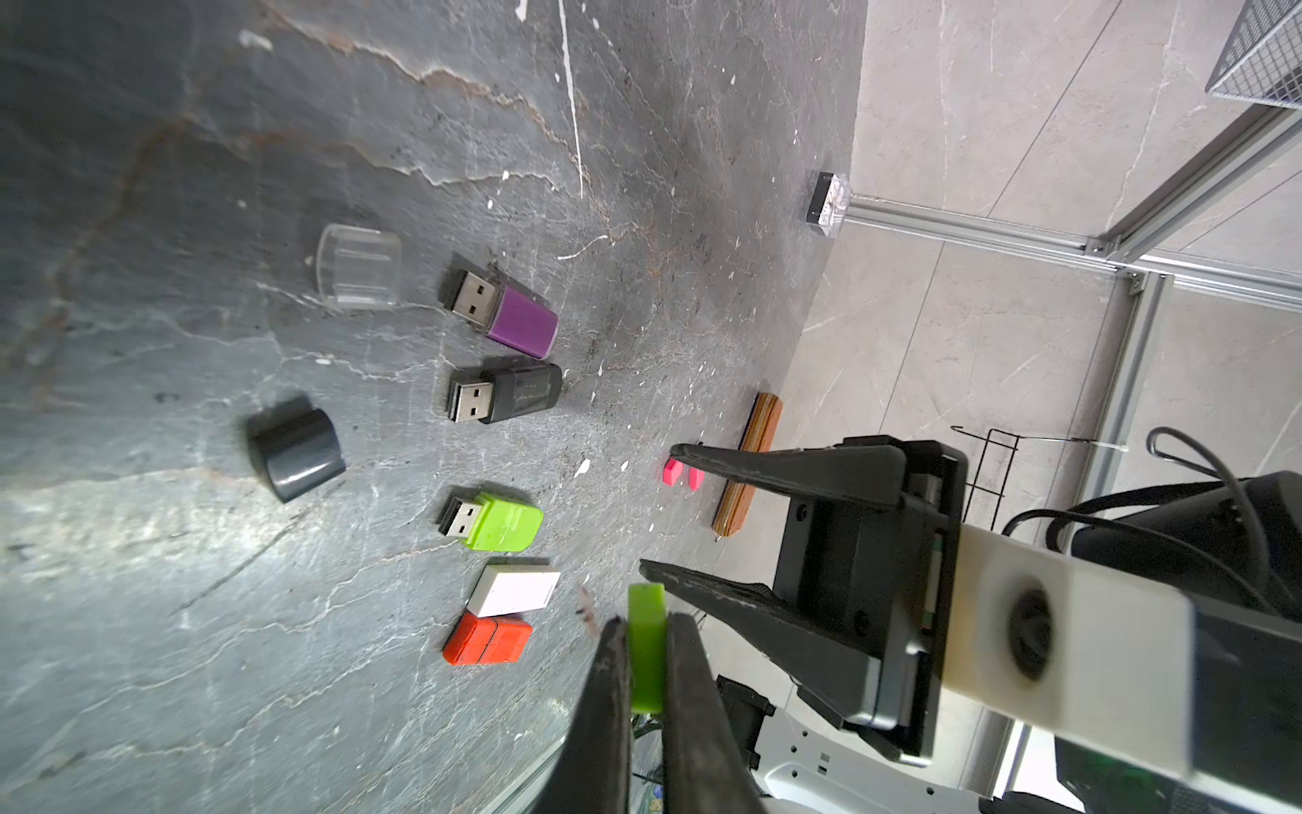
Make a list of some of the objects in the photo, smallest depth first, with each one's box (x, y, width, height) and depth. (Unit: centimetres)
1. clear plastic cap: [316, 224, 85, 85]; 10.0 cm
2. black plastic cap: [254, 409, 92, 94]; 10.1 cm
3. purple usb flash drive: [452, 272, 107, 88]; 14.5 cm
4. black usb flash drive: [448, 364, 115, 59]; 15.2 cm
5. red plastic block: [443, 611, 89, 54]; 18.6 cm
6. white eraser: [467, 564, 93, 54]; 19.4 cm

